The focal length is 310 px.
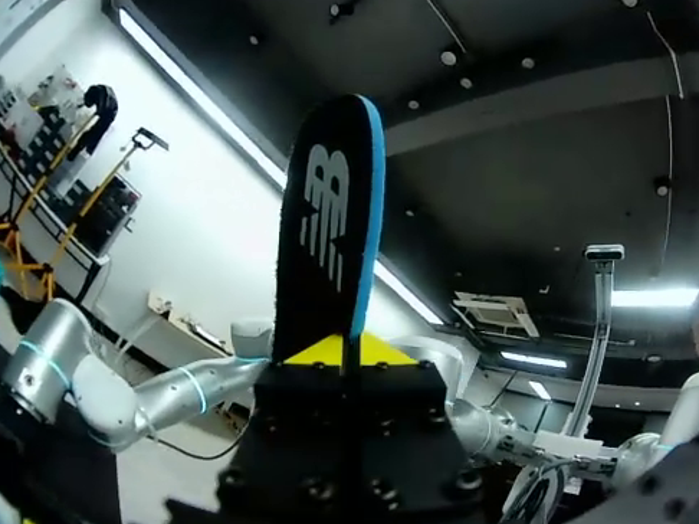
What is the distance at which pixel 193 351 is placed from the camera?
110.31 inches

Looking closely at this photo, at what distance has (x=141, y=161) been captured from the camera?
237.2cm

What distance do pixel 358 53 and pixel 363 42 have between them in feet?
0.458

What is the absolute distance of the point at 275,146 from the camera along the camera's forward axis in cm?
292.3

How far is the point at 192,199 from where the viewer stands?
2.718 m

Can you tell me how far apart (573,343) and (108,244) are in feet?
20.965

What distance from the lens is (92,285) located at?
2163 millimetres

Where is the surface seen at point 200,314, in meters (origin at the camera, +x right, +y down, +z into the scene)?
(-1.508, 0.571, 2.807)

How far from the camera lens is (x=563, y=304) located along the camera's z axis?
3.704m

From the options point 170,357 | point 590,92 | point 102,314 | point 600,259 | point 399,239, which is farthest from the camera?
point 399,239

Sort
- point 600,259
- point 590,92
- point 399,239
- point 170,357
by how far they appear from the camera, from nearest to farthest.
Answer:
point 600,259 → point 590,92 → point 170,357 → point 399,239

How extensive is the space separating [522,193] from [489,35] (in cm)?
165.8

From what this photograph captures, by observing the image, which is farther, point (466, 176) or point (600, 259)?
point (466, 176)

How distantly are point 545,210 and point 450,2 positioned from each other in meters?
2.207

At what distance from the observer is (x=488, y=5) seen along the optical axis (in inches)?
48.93

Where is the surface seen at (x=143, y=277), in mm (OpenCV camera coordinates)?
(-2004, 208, 2465)

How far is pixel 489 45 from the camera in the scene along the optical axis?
1516mm

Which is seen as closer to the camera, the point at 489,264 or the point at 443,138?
the point at 443,138

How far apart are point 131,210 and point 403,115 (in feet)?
8.357

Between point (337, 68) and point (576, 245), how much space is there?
125.19 inches

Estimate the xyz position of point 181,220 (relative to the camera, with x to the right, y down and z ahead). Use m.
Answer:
(-1.662, -0.367, 2.662)

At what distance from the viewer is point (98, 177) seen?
2.101 meters

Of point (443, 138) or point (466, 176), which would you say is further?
point (466, 176)
